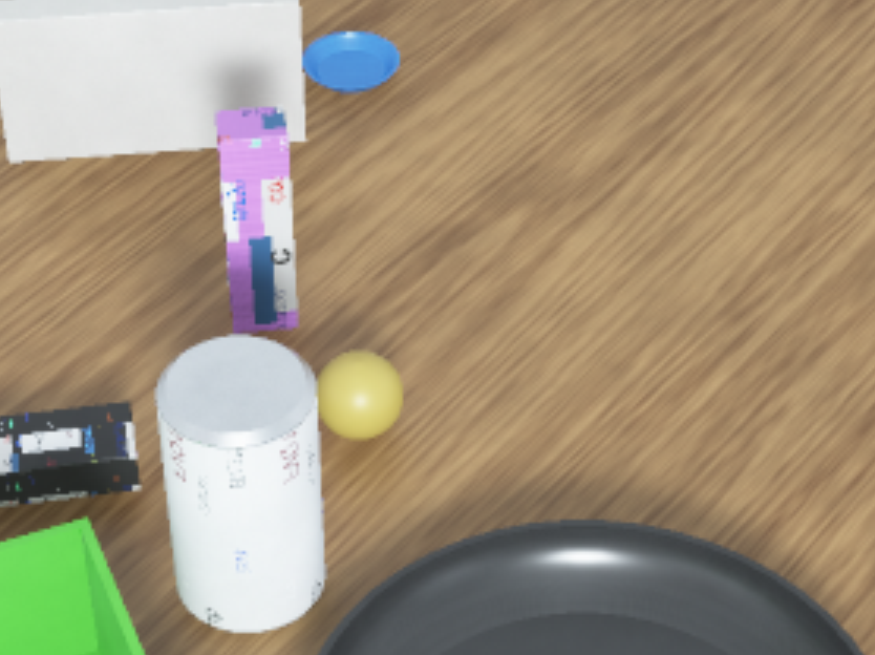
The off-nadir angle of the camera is 48 degrees.
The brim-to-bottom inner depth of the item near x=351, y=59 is 7 millimeters.
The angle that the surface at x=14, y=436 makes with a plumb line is 90 degrees.
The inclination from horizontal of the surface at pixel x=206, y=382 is 0 degrees.
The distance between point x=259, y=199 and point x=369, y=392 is 107 millimeters.
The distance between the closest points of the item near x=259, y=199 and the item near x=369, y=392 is 55 millimeters.
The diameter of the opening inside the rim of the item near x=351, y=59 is 49 millimeters.
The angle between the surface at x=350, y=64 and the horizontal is 2 degrees.
